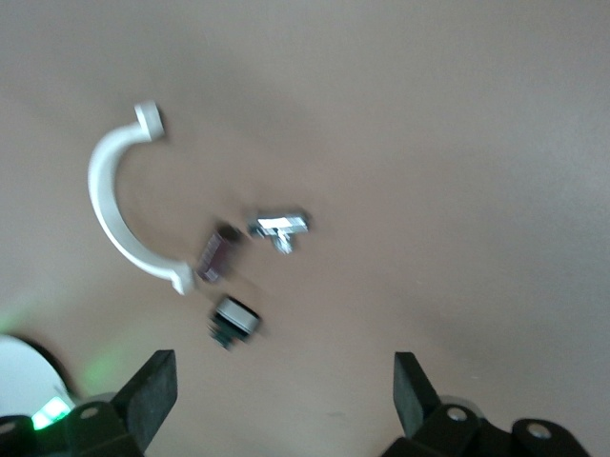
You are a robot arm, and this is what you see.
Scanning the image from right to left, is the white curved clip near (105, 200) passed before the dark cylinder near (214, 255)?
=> no
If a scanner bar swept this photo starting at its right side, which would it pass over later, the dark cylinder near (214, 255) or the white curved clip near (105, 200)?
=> the white curved clip
